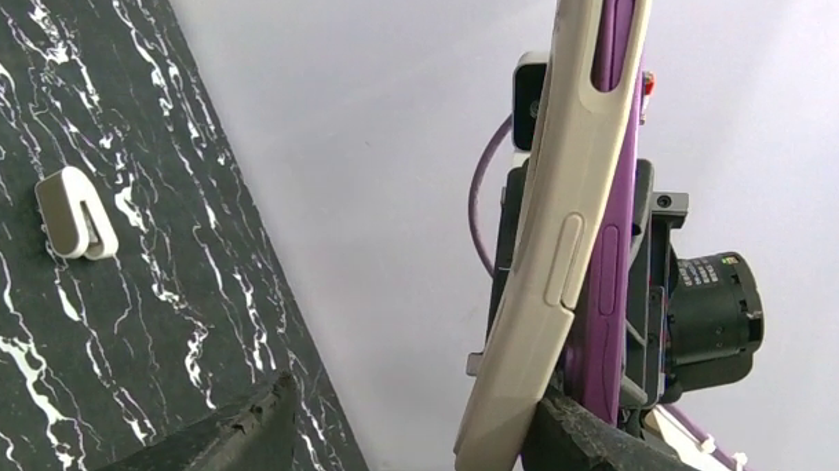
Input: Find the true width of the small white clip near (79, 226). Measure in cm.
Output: 4.2
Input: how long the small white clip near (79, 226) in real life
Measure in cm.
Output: 6.4
